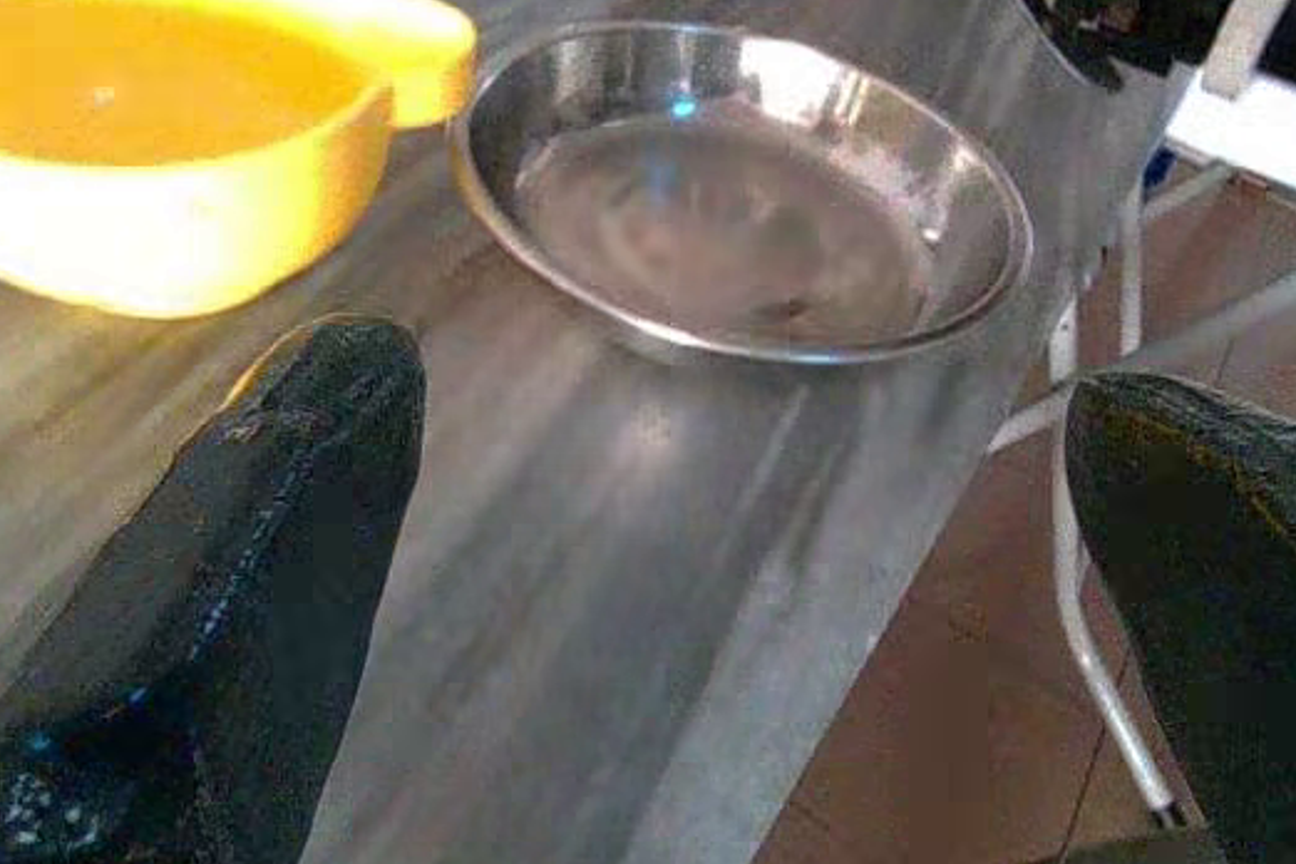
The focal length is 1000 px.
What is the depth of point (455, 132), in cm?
26.5
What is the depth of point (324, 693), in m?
0.077
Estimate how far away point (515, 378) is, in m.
0.243
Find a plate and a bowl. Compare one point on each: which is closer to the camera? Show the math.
Plate: pixel (922, 140), depth ≈ 32.4 cm
Bowl: pixel (125, 103), depth ≈ 25.0 cm
Comparison: 25.0 < 32.4
Answer: bowl
